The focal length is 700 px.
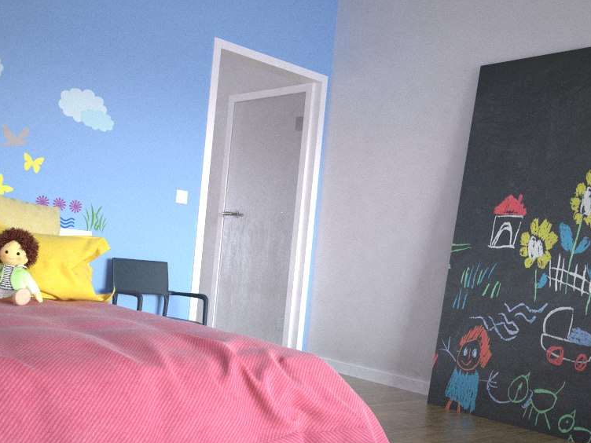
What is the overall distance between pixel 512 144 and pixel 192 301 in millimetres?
2141

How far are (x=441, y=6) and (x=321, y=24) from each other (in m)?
0.95

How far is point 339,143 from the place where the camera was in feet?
16.8

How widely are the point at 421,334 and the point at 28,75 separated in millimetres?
2754

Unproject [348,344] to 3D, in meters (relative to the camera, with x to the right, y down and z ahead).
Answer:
(0.37, 0.86, 4.82)

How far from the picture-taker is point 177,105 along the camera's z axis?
4.35m

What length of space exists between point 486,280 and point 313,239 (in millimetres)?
1567

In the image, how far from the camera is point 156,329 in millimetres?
2262

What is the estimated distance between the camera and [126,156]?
162 inches

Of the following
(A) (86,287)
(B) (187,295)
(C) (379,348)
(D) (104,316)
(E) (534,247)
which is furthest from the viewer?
(C) (379,348)

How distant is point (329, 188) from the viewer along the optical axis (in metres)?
5.13

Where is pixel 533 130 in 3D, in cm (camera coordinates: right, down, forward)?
(130, -49, 393)

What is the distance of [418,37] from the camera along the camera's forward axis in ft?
15.4

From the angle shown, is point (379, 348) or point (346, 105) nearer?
point (379, 348)

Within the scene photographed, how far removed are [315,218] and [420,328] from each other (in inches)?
48.2

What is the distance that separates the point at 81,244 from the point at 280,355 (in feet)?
4.76

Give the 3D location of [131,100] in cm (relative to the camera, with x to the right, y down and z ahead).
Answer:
(-97, -71, 413)

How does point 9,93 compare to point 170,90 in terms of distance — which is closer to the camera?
point 9,93

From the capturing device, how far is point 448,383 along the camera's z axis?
3949 mm

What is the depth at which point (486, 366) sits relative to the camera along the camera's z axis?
3.81 m

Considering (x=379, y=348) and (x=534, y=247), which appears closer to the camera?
(x=534, y=247)

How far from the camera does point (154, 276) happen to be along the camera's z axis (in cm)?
417

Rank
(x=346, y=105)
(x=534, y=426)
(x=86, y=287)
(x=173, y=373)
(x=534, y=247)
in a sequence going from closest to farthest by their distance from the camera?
(x=173, y=373) → (x=86, y=287) → (x=534, y=426) → (x=534, y=247) → (x=346, y=105)
